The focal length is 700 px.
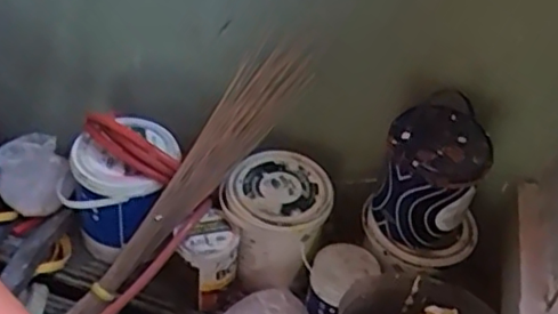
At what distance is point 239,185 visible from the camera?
3.784ft

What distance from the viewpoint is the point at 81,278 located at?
1.189 m

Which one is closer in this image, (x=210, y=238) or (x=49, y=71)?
(x=210, y=238)

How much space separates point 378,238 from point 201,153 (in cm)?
31.3

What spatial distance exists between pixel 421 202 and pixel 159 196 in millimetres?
406

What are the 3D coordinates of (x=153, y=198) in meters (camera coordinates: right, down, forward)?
(-0.201, 0.066, 1.117)

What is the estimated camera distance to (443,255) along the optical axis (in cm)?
110.3

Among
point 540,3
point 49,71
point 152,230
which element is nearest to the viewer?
point 540,3

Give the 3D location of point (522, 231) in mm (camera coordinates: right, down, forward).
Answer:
(380, 116, 1087)

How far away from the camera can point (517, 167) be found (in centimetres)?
111.7

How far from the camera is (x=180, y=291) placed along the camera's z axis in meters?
1.178

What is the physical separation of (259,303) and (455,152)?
14.97 inches

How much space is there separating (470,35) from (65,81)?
2.336ft

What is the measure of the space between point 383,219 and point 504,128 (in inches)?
9.21

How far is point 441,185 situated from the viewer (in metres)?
0.986

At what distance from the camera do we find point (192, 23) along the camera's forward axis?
1141 millimetres

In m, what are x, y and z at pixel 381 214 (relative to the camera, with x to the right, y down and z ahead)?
(0.164, 0.091, 1.109)

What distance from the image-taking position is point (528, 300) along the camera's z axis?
38.10 inches

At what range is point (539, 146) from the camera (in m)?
1.039

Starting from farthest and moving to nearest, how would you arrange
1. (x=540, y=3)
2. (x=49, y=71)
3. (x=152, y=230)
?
(x=49, y=71)
(x=152, y=230)
(x=540, y=3)

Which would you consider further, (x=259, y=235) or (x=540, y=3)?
(x=259, y=235)

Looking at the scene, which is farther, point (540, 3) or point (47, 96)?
point (47, 96)

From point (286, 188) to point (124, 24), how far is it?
0.401m
